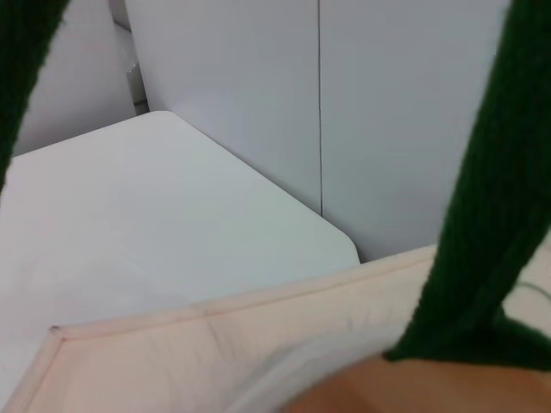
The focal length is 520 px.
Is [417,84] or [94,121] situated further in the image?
[94,121]

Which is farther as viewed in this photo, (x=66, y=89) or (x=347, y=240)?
(x=66, y=89)

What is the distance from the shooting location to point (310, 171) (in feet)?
1.59

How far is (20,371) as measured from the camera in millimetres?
366

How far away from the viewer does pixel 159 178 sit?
0.56m

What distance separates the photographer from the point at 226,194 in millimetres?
530

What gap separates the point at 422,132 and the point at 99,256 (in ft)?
0.96

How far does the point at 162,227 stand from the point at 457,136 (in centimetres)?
28.1

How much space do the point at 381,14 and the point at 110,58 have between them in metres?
0.47

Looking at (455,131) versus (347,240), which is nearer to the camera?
(455,131)

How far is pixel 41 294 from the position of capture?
42.8 cm

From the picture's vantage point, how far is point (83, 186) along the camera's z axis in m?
0.56

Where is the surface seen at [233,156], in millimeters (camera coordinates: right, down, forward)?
(-54, -59, 595)

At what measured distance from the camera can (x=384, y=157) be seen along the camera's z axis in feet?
1.31

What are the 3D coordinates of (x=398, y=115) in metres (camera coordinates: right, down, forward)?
(0.083, -0.065, 0.370)

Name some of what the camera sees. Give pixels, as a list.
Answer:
- green handle (482, 241)

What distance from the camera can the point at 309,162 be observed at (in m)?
0.48

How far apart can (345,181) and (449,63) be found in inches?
5.99
